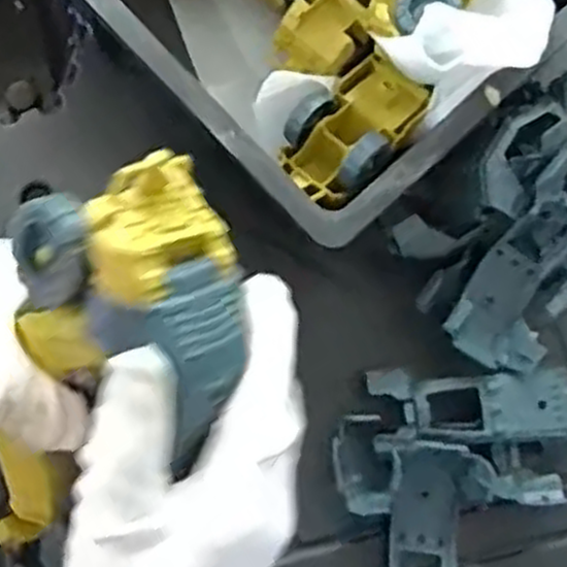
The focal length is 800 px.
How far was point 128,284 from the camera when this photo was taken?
25.4cm

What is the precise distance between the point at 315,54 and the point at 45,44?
271 mm

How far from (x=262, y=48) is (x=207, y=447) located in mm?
355

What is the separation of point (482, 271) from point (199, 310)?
30.9cm

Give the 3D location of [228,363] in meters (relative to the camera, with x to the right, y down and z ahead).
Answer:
(-0.020, 0.027, 0.279)

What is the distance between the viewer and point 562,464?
0.566 metres

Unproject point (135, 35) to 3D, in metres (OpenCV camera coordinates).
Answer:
(-0.091, -0.153, 0.476)

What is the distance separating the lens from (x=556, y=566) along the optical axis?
0.543 meters

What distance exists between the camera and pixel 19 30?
679mm

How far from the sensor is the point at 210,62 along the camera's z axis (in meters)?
0.568

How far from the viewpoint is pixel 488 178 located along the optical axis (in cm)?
52.3

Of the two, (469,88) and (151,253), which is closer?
(151,253)

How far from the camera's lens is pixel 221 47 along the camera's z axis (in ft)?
1.860

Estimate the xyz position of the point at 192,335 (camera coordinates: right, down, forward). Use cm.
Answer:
(-3.0, 1.7, 26.5)

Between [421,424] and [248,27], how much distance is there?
0.293 m

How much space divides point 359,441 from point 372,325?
0.247 feet

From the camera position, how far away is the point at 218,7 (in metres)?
0.569

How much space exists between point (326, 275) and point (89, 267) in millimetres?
321

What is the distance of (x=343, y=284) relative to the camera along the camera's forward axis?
0.562 meters
